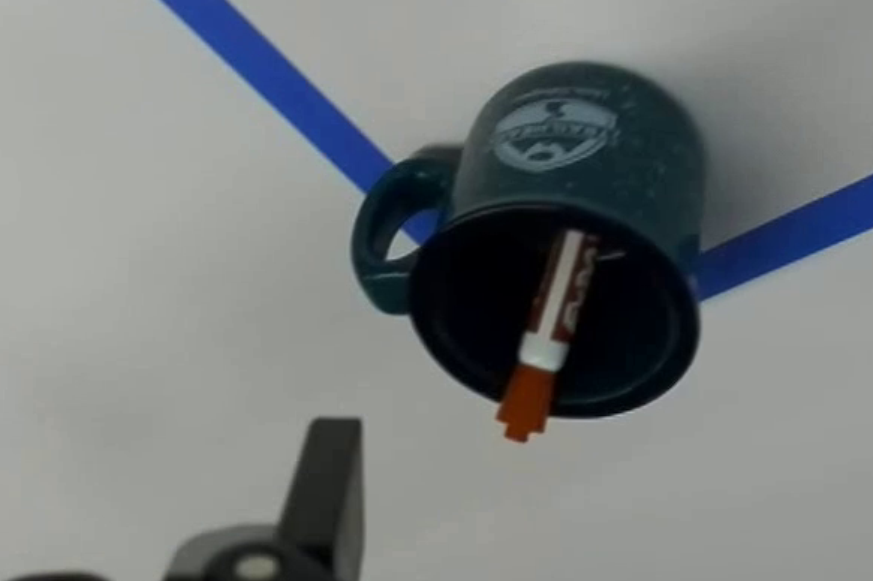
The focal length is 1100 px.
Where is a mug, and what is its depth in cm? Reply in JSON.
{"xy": [583, 154], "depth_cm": 36.9}
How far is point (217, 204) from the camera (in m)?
0.514
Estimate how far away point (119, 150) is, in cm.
50.1
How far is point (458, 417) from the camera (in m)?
0.593
